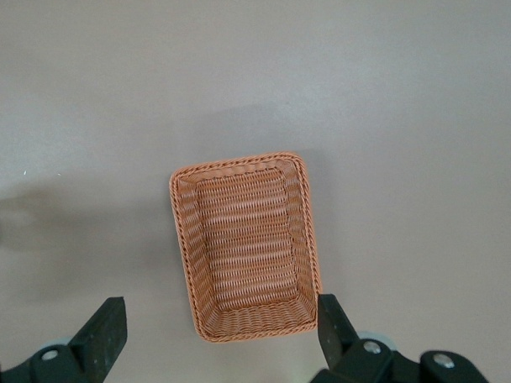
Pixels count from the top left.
Operator: I want to point straight at the basket at <242, 163>. In my camera view, up or down?
Robot: up
Operator: Is the basket at <242, 163> positioned to the left or right of the gripper in this frame?
Robot: right
Operator: How far forward along the gripper's pointing direction does the basket at <242, 163> sit relative to the gripper's fingertips? [centimeters] No need to be exact.
Robot: 42
